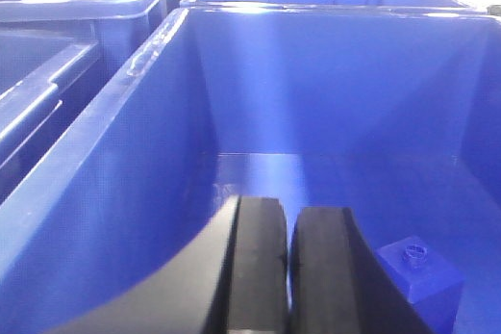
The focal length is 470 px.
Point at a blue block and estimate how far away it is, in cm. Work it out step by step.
Pixel: (420, 272)
Endpoints: (398, 241), (456, 314)
Span in the image = √((456 - 398)² + (314 - 241)²) = 93 px
Real span ≈ 5.6 cm
Distance = focal length · real span / span in the image = 470 · 5.6 / 93 = 28.3 cm
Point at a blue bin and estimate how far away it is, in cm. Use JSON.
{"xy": [459, 144], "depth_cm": 56.8}
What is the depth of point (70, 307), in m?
0.19
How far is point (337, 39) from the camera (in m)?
0.52
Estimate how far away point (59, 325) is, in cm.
17.8
